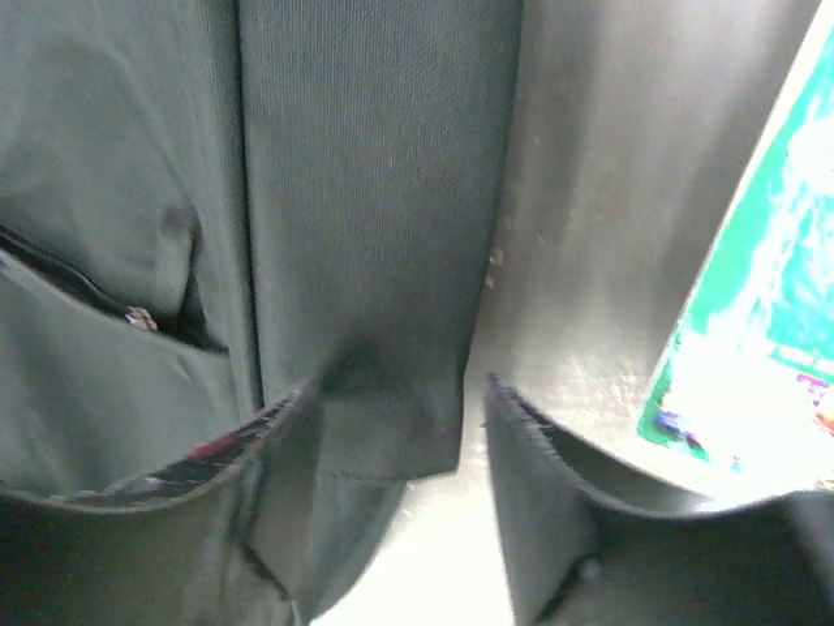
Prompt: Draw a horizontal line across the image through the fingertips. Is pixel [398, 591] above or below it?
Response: Pixel [398, 591] appears below the fingertips in the image.

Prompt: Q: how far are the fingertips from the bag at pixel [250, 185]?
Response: It's 7.4 centimeters.

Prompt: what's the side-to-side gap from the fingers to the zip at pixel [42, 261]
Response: Close to 19.8 centimeters left.

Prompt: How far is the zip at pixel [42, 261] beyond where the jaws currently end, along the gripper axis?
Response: About 11.8 centimeters along the axis.

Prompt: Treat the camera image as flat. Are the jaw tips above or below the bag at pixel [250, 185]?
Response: The jaw tips appear below the bag at pixel [250, 185] in the camera image.

